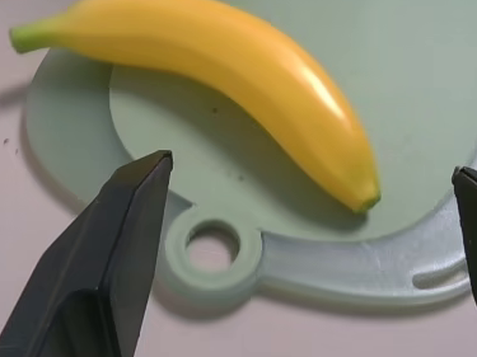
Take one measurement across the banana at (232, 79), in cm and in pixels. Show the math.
Physical size ≈ 13.1 cm
Opposite edges: (75, 5), (369, 144)
Size in the image = √((369 − 75)² + (144 − 5)²) = 325 px
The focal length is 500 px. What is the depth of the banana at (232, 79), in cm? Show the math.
Distance from the camera = focal length × physical size / size in the image = 500 × 13.1 / 325 = 20.2 cm
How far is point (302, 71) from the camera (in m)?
0.191
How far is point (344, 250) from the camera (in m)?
0.180
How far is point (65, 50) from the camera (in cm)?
22.7
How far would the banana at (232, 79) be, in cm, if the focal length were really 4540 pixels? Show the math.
Distance from the camera = focal length × physical size / size in the image = 4540 × 13.1 / 325 = 183.0 cm
